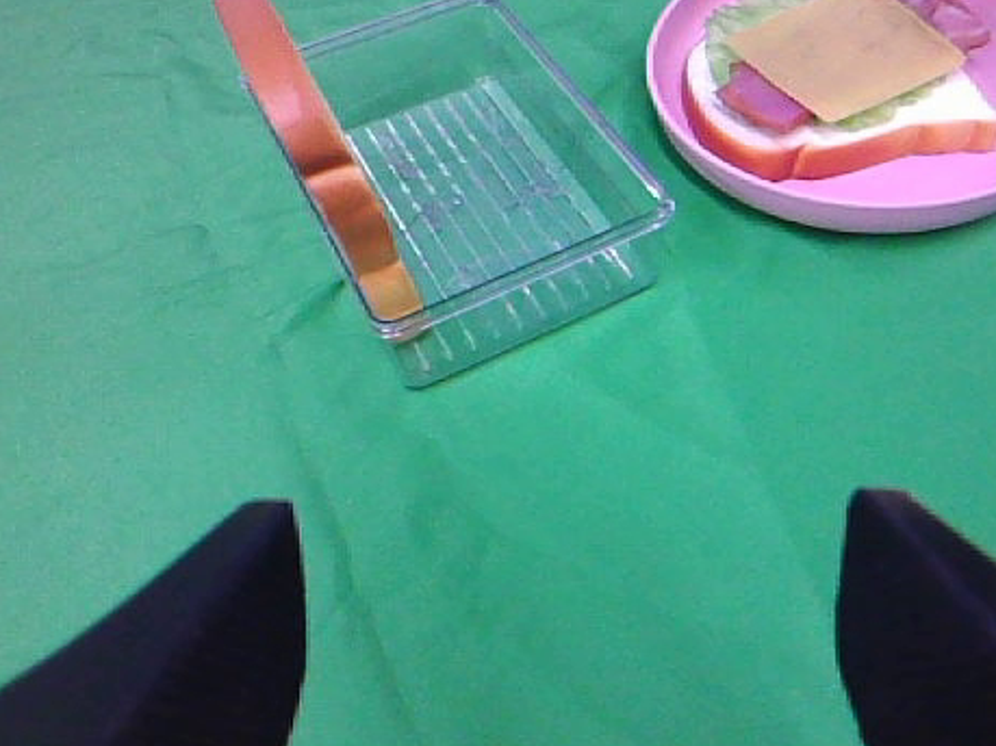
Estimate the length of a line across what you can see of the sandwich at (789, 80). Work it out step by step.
Physical size ≈ 13.4 cm
Endpoints: (685, 94), (967, 59)
Apparent size = √((967 - 685)² + (94 - 59)²) = 284 px
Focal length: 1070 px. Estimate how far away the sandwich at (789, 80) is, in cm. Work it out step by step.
Depth = focal length × physical size / apparent size = 1070 × 13.4 / 284 = 50.5 cm
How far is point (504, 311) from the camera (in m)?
0.46
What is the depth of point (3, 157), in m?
0.56
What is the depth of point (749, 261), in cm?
47.8
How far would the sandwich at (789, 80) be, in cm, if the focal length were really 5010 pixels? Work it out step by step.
Depth = focal length × physical size / apparent size = 5010 × 13.4 / 284 = 236.4 cm
